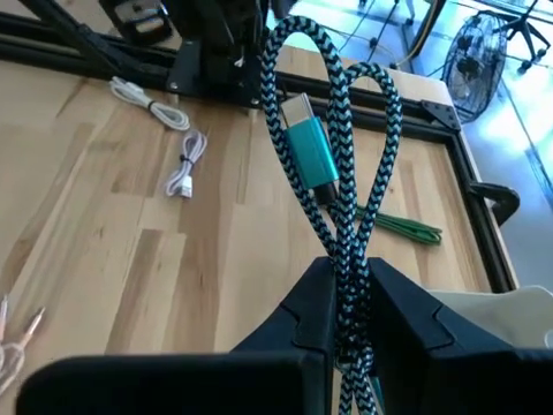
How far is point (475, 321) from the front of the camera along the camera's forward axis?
38.7cm

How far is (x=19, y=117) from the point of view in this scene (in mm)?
463

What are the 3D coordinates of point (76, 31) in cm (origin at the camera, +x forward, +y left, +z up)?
(48.1, 24.2, 21.4)

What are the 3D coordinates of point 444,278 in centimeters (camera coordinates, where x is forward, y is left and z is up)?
(42.7, -20.1, -8.5)

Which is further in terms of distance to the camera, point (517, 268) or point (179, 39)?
point (517, 268)

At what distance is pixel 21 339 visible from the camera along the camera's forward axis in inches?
12.82

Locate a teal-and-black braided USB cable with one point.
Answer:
(328,173)

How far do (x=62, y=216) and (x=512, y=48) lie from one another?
3.487 meters

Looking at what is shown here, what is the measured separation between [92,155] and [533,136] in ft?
8.308

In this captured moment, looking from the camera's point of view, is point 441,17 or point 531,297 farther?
point 441,17

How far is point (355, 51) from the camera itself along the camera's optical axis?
2352 millimetres

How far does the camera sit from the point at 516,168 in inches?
76.72

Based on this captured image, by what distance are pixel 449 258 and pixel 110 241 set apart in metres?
0.387

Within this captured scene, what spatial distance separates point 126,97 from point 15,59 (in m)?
0.144

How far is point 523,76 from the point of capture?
261.2cm

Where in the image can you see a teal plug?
[311,150]

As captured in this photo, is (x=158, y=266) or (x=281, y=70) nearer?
(x=158, y=266)

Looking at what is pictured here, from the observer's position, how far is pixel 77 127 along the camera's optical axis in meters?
0.468

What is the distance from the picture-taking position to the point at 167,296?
14.42 inches
